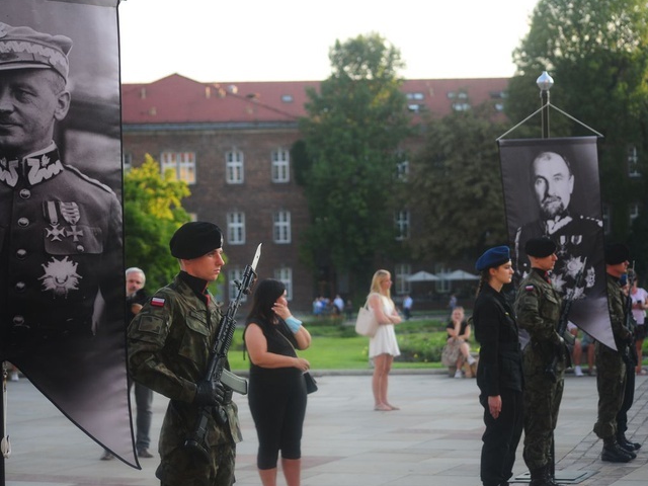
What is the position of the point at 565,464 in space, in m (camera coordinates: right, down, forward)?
(2.30, 2.10, 11.53)

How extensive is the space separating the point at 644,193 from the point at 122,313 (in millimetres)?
60934

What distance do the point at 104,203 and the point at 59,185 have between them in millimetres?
199

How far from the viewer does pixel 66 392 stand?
15.6ft

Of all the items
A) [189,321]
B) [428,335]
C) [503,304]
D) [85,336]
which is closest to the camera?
[85,336]

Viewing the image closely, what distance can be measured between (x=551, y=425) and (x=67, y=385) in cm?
562

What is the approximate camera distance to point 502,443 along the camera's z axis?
8.89 meters

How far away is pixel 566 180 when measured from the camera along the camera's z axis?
37.1ft

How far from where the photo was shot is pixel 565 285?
36.6 ft

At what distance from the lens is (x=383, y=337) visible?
17.6 meters

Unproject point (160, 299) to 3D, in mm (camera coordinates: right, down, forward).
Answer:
(-775, 266, 5733)

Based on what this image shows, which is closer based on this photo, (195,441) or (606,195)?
(195,441)

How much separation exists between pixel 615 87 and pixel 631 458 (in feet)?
162

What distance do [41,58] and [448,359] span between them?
2124cm

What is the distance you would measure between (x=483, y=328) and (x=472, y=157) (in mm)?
56709

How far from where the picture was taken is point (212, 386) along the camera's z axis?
5.60 m

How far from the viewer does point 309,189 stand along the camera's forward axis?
256ft

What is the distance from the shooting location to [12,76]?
4.67 meters

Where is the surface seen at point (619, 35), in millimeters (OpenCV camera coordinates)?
(14313, -10042, 58780)

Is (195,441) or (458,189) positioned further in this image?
(458,189)

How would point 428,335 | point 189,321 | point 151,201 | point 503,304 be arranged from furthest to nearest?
point 151,201
point 428,335
point 503,304
point 189,321

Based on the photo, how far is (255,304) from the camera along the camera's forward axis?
30.0 feet

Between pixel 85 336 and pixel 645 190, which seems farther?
pixel 645 190
